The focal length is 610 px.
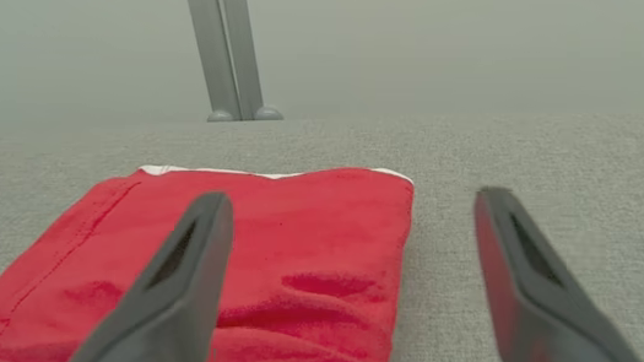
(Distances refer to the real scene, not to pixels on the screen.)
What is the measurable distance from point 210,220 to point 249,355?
0.129 meters

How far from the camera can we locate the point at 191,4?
2.526 feet

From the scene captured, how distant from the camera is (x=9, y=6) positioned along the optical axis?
792 millimetres

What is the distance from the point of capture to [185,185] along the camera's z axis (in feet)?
1.021

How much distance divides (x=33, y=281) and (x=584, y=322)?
225mm

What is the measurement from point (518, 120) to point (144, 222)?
11.31 inches

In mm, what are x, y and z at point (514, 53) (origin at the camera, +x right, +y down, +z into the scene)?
(244, -162, 758)

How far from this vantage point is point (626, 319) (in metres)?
0.262

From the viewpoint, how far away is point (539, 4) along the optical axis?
724 millimetres

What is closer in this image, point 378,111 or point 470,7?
point 470,7

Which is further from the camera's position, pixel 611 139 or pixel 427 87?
pixel 427 87

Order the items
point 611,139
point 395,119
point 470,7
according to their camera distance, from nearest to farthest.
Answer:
point 611,139, point 395,119, point 470,7

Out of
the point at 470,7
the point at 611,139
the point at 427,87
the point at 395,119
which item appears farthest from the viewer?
the point at 427,87

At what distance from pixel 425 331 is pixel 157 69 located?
651 mm

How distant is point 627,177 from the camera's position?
0.361m

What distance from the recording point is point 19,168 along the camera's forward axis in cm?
44.1

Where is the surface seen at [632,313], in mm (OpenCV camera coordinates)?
(137, 58, 266)

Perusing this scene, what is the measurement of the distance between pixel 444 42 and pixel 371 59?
0.096 m

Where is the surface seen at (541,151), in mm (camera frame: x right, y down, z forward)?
(145, -20, 398)

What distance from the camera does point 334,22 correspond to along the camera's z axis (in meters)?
0.761

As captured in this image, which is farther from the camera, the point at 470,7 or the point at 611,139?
the point at 470,7

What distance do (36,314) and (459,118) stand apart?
326 millimetres

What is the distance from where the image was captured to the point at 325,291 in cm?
24.2
